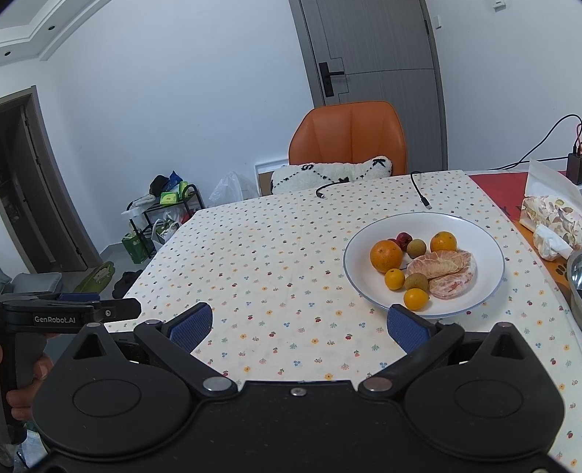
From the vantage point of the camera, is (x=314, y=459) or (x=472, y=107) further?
(x=472, y=107)

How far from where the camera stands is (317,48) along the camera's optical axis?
1.447m

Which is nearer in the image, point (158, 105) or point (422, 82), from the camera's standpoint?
point (422, 82)

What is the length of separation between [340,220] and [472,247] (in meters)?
0.249

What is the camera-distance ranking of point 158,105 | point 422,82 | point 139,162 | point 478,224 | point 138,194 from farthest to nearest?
point 138,194 > point 139,162 > point 158,105 > point 422,82 > point 478,224

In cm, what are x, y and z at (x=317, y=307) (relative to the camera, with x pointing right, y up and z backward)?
(3.3, -8.8, -33.2)

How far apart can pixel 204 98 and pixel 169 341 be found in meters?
1.998

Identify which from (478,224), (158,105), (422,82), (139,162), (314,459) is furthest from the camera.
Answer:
(139,162)

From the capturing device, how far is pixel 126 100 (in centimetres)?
171.3

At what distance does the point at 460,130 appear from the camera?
136.4 cm

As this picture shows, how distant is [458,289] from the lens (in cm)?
26.7

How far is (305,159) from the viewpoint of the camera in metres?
1.069

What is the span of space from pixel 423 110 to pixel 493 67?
0.771m

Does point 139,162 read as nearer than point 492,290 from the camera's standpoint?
No

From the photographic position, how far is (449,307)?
0.854ft

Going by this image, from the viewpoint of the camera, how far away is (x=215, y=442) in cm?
3.8

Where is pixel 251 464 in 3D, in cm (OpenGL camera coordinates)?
(-0.7, -3.9, -3.4)

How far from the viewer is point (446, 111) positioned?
150.0 centimetres

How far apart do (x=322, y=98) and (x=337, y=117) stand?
74.2 centimetres

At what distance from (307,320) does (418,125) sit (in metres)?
1.782

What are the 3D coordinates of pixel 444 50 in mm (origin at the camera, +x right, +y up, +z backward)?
(944, 1167, -1205)

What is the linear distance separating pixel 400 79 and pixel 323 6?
2.328ft

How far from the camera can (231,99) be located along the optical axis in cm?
169.3
